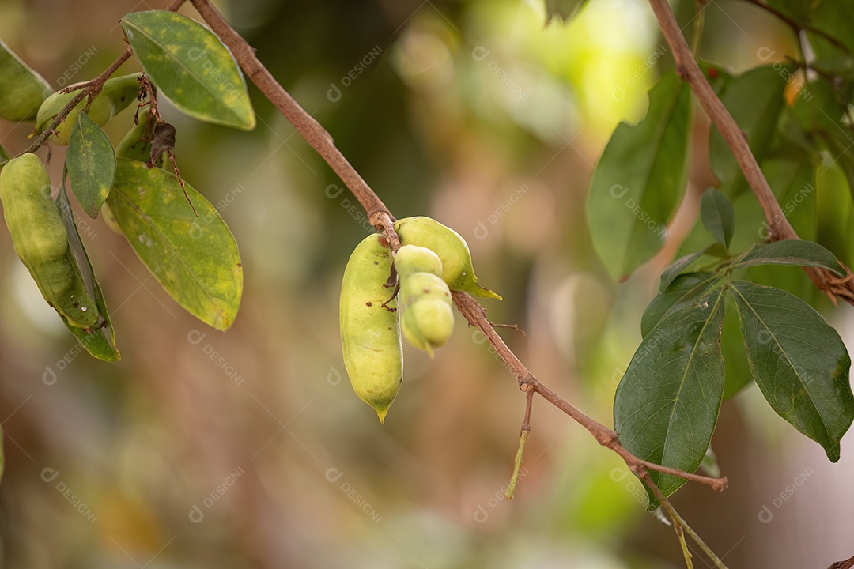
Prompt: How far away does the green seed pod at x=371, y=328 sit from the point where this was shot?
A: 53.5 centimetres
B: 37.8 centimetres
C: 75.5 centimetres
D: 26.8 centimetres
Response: B: 37.8 centimetres

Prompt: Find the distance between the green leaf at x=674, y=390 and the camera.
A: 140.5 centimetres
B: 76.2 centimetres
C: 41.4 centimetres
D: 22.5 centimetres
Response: C: 41.4 centimetres

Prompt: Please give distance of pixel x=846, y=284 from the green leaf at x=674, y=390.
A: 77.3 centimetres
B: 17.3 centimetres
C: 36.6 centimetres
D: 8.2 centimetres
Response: D: 8.2 centimetres

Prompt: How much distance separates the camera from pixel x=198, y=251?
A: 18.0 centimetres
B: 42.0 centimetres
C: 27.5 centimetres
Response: B: 42.0 centimetres

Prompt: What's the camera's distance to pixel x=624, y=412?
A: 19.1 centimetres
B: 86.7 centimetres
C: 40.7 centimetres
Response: C: 40.7 centimetres

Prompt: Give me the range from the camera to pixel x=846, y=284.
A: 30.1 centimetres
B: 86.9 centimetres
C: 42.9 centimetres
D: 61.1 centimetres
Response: C: 42.9 centimetres

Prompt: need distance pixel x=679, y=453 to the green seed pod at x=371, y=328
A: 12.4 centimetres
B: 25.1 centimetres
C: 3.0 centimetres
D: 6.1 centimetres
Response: A: 12.4 centimetres

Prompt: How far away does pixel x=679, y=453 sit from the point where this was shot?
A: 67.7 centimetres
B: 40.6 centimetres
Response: B: 40.6 centimetres

